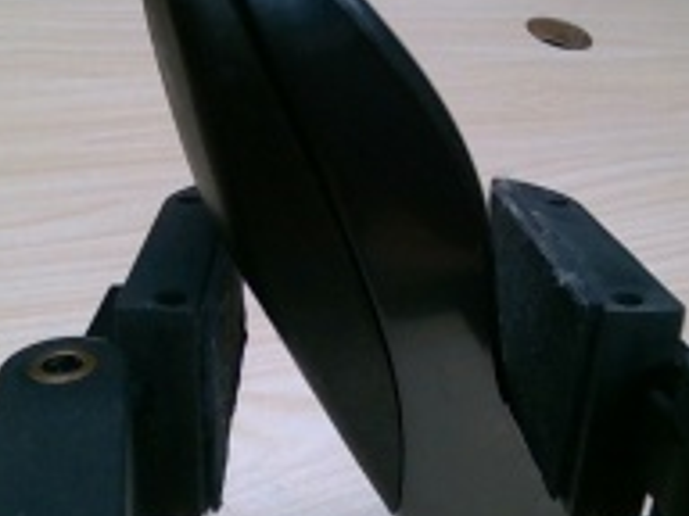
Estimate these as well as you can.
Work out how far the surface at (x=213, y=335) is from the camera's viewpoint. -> The depth is 3.3 inches.
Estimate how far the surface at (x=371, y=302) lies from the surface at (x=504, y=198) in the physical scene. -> ~1.0 inches
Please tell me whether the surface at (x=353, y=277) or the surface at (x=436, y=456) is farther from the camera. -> The surface at (x=436, y=456) lies farther out.
